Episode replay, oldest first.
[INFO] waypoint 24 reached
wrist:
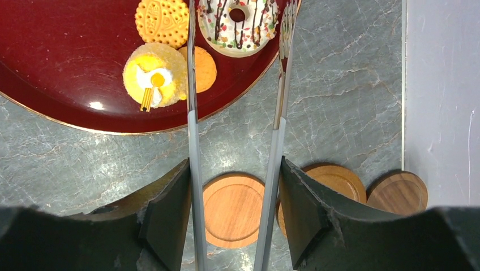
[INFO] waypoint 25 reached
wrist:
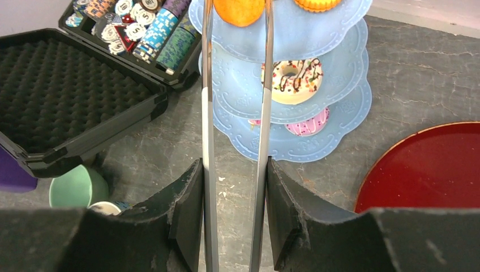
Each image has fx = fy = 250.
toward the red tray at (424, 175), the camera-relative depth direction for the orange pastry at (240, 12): farther
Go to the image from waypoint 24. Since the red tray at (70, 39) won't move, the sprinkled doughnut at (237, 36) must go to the left in the image to meet it.
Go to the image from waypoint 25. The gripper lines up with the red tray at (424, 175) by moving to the right.
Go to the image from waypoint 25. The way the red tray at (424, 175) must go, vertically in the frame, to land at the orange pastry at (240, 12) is up.
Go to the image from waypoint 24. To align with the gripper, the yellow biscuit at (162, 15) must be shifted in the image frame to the right.
